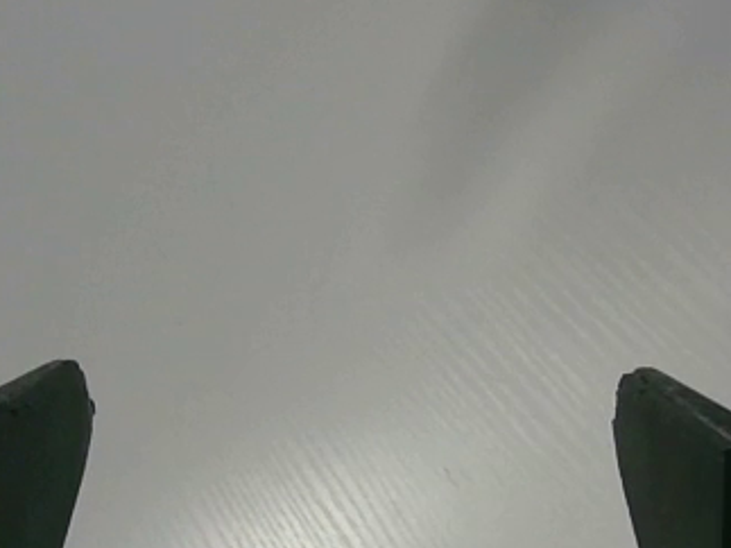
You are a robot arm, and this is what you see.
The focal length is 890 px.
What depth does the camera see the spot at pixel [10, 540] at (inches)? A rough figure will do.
5
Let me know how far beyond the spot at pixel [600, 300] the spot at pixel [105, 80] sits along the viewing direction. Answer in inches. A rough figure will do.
5
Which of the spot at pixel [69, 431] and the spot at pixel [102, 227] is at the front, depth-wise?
spot at pixel [69, 431]
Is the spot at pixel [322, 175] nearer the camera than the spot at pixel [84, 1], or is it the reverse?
spot at pixel [322, 175]
